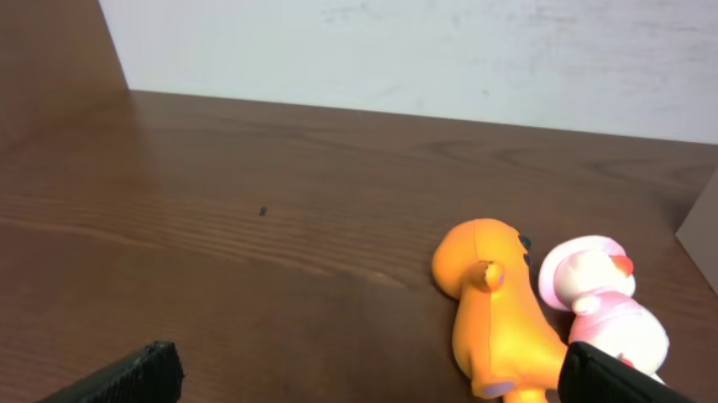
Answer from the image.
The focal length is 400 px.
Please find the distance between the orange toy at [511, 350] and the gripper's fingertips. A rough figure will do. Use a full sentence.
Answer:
The distance from the fingertips to the orange toy at [511, 350] is 16 centimetres.
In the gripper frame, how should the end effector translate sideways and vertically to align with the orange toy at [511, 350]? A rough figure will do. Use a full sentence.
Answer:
Aligning the claw with the orange toy at [511, 350] in gripper coordinates takes 8 centimetres right and 9 centimetres down.
